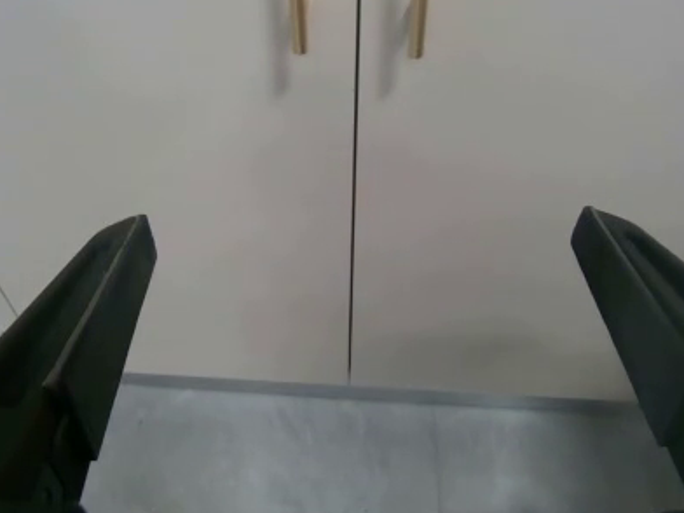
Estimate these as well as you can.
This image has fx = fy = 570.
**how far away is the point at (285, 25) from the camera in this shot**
0.388 m.

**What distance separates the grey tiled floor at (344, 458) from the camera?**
0.726 m.

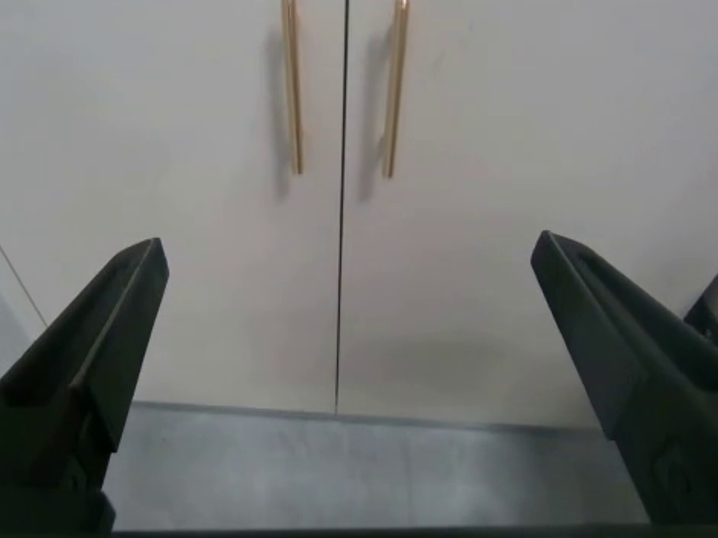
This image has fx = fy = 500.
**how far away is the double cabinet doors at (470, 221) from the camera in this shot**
0.487 m.

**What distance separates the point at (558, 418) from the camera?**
0.743 m.

